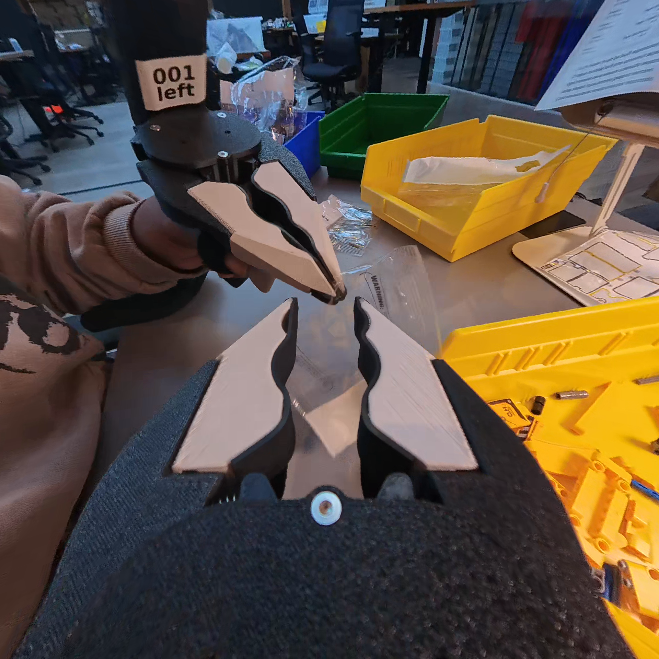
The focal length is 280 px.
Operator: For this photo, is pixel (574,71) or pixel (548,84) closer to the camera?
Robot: Pixel (574,71)
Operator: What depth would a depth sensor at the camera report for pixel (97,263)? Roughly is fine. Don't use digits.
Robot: Twenty-five centimetres
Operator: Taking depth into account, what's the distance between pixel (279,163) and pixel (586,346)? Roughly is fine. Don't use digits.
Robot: Twenty-five centimetres
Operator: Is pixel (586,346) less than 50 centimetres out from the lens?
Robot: Yes
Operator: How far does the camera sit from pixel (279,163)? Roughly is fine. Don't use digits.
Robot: Eighteen centimetres
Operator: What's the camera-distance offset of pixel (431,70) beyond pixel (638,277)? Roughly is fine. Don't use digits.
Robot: Four hundred thirty-seven centimetres
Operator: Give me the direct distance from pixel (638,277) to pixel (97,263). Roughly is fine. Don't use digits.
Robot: Fifty-eight centimetres
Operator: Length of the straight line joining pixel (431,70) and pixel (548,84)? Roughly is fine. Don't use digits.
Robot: Two hundred three centimetres
